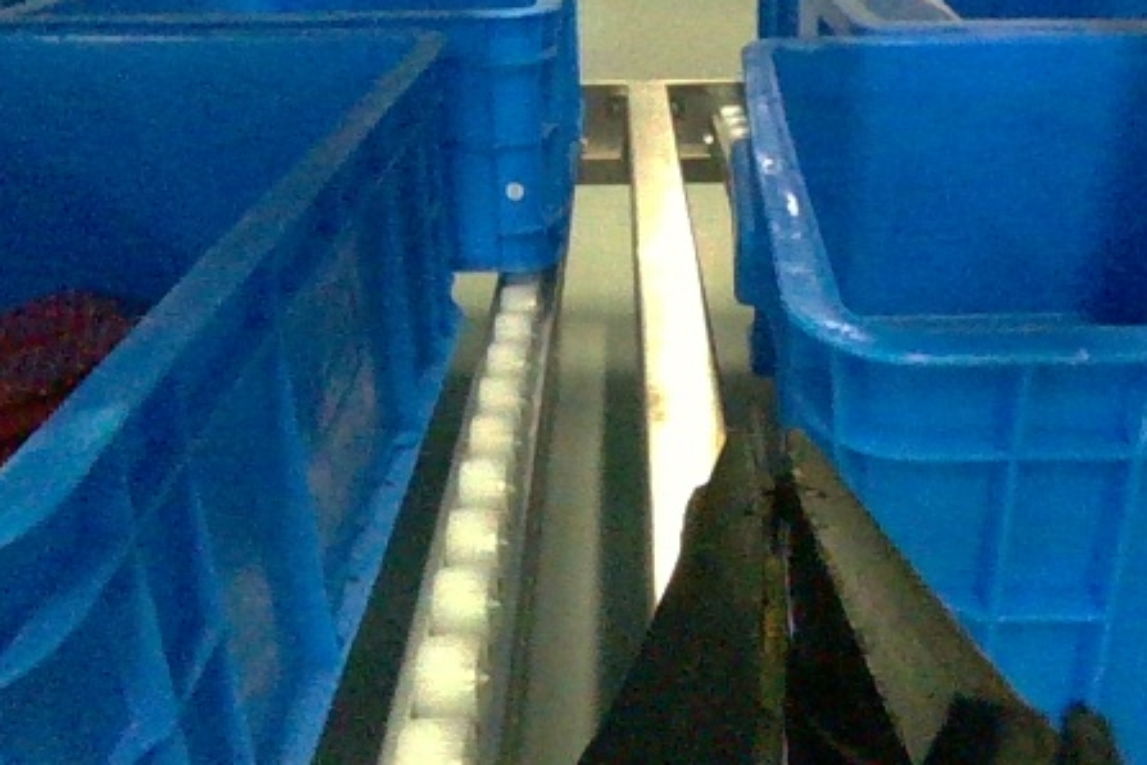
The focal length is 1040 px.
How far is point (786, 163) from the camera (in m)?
0.35
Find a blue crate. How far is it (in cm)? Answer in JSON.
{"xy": [106, 370], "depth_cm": 21.0}
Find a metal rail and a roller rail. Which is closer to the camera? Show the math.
Metal rail: pixel (671, 296), depth: about 61.7 cm
Roller rail: pixel (465, 501), depth: about 43.9 cm
Comparison: 43.9 < 61.7
Closer to the camera: roller rail
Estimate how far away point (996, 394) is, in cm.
22.8
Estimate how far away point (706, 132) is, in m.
1.02
